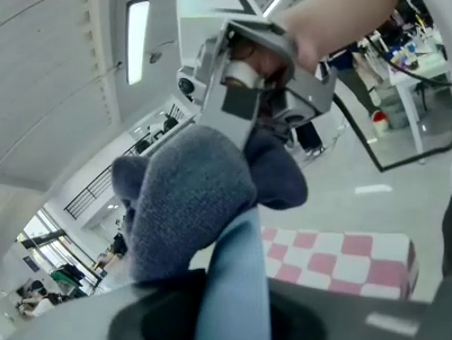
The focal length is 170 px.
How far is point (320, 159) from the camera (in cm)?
160.5
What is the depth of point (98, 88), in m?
1.954
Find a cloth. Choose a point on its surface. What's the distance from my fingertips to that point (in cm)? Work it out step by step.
Where the fingertips would meet: pixel (217, 264), depth ≈ 11.0 cm
Cloth: pixel (180, 193), depth ≈ 7.3 cm
Ahead = object depth − fingertip depth = 7.3 − 11.0 = -3.7 cm
Right of the fingertips ≈ -1.9 cm
Down from the fingertips ≈ -5.0 cm
Straight-line distance = √(ahead² + right² + down²) = √((-3.7)² + (-1.9)² + (-5.0)²) = 6.5 cm
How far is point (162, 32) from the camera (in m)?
1.905
